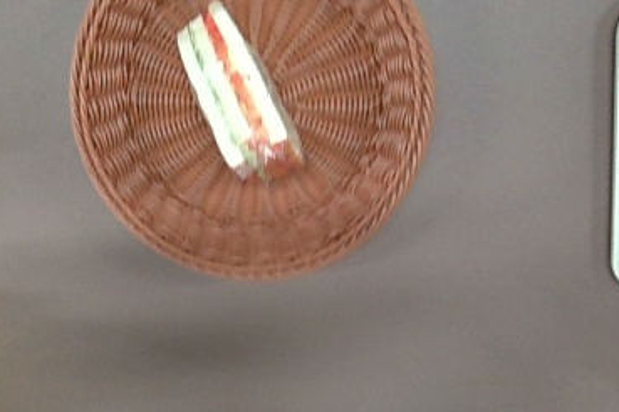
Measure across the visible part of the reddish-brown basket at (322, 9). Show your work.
Physical size ≈ 28.8 cm
Edges: (74, 59), (429, 118)
Size in pixels = √((429 − 74)² + (118 − 59)²) = 360 px
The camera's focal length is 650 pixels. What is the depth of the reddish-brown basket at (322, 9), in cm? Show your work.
Distance from the camera = focal length × physical size / size in pixels = 650 × 28.8 / 360 = 52.0 cm
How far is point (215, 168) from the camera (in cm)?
58.5
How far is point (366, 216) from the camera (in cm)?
55.7
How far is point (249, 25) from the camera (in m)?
0.543
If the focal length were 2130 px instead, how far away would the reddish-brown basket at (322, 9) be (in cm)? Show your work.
Distance from the camera = focal length × physical size / size in pixels = 2130 × 28.8 / 360 = 170.4 cm
